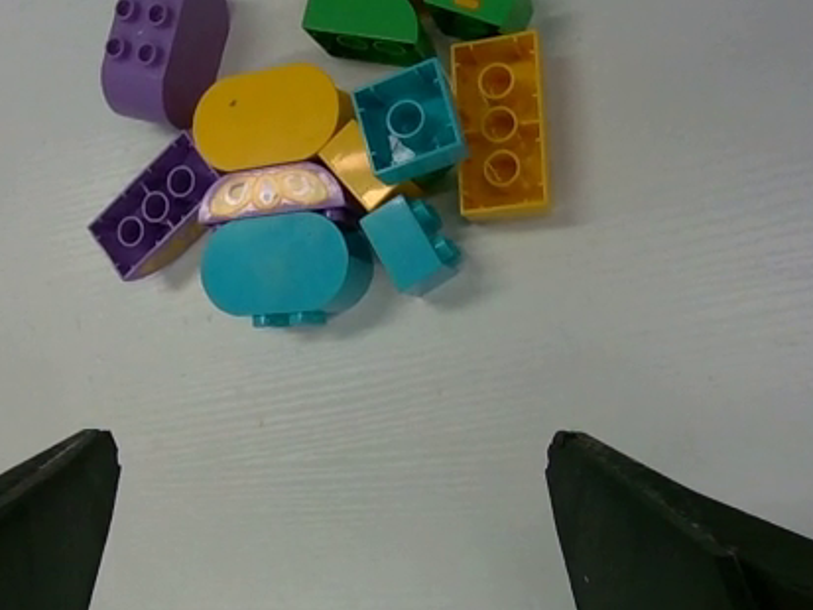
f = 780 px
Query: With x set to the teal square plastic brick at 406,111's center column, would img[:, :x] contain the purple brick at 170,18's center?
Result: yes
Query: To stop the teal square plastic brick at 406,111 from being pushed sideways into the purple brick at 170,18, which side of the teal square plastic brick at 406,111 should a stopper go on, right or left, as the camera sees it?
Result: left
